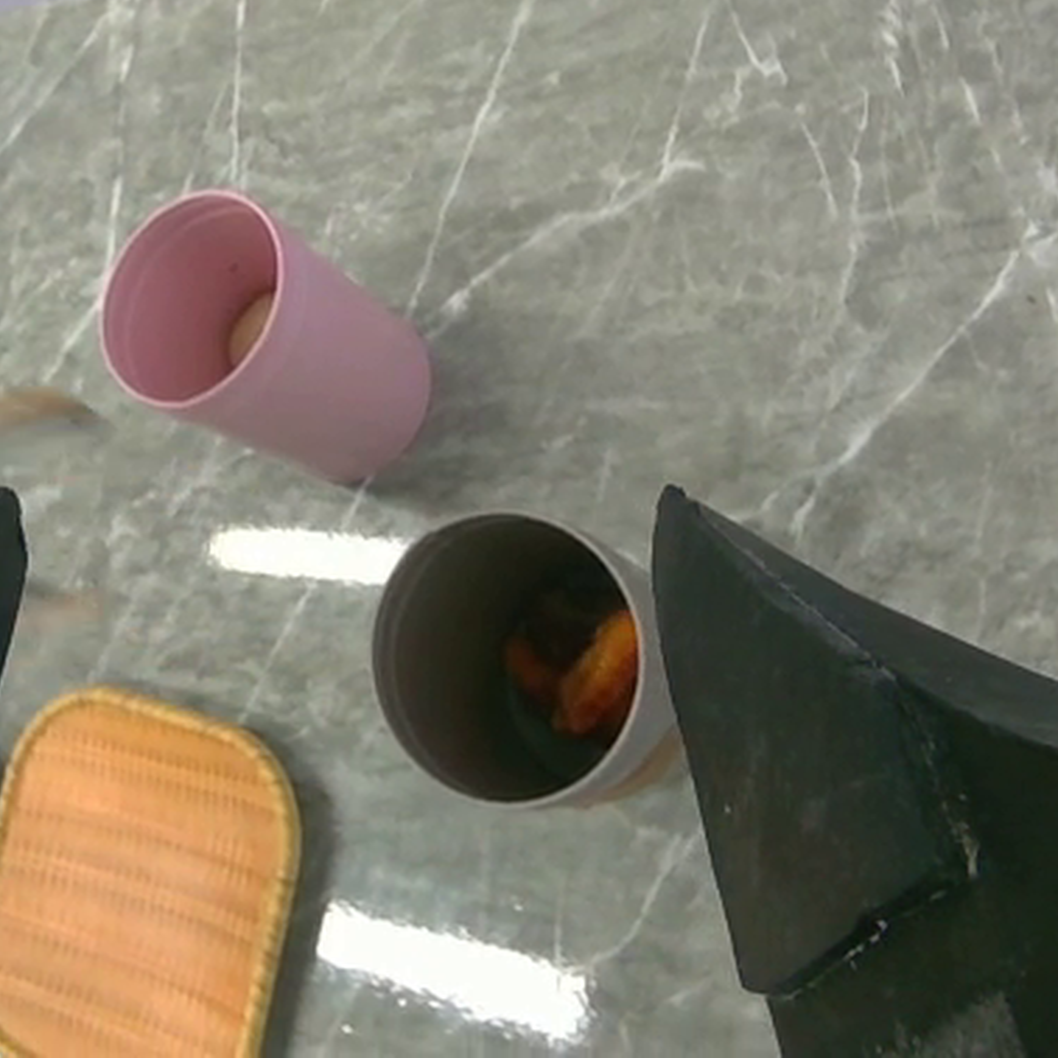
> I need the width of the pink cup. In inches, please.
3.7
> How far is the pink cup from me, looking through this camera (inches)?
21.0
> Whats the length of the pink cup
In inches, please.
7.1
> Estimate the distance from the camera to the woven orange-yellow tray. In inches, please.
23.4
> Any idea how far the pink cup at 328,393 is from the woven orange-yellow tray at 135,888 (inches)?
11.7
